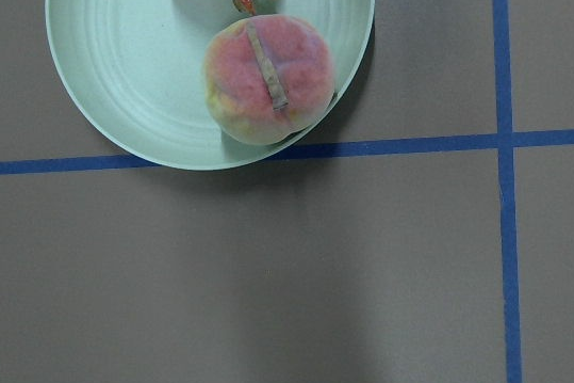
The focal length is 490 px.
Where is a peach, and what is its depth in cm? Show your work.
Position in the image: (267, 65)
Endpoints: (263, 15), (276, 142)
Apparent size = sqrt((276 - 263)**2 + (142 - 15)**2) = 128 px
Actual size ~ 7.5 cm
Distance = focal length * actual size / apparent size = 490 * 7.5 / 128 = 28.7 cm
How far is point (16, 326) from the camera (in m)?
0.386
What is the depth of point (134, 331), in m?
0.373
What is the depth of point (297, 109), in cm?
28.4
